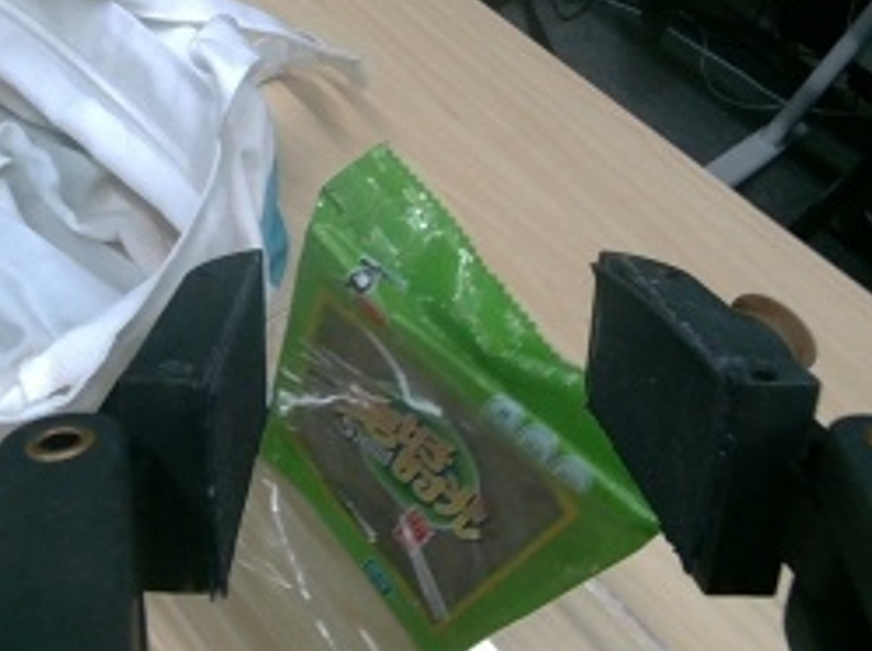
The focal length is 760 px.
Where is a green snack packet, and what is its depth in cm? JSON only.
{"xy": [439, 446], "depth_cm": 20.6}
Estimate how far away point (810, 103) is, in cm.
145.7
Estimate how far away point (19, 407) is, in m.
0.214
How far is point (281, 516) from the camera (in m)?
0.283
